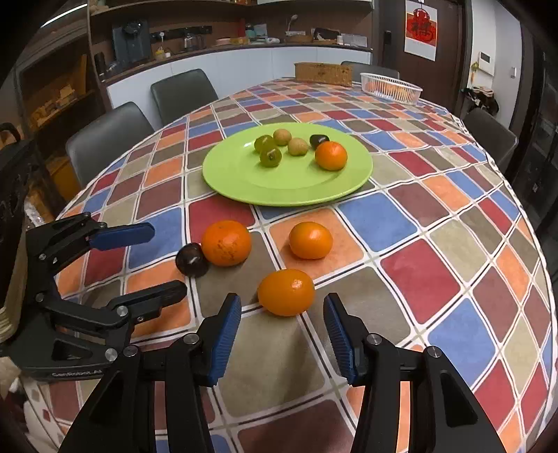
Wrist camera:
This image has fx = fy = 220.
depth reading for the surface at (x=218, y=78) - 107.0 cm
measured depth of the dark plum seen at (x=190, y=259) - 16.0 cm
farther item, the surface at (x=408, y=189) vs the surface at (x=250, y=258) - the surface at (x=408, y=189)
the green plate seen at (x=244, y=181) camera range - 24.2 cm
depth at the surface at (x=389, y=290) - 15.5 cm
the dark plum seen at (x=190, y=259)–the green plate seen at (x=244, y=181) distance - 12.0 cm
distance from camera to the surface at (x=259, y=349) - 13.3 cm
